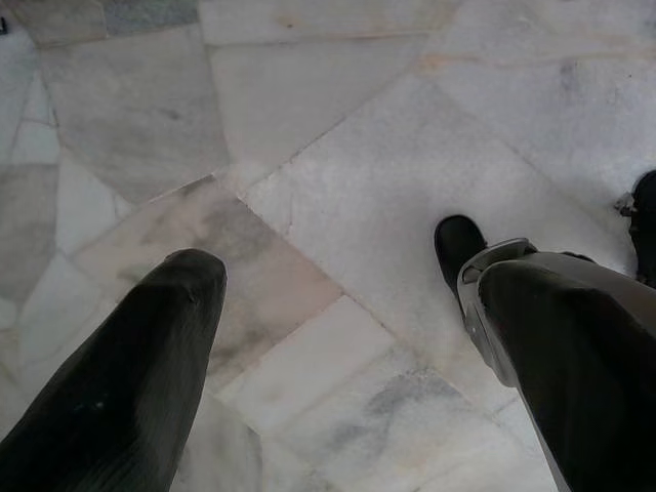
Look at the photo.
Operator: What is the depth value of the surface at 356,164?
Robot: Roughly 62.9 centimeters
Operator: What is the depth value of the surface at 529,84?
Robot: Roughly 57.6 centimeters
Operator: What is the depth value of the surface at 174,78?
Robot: Roughly 66.5 centimeters
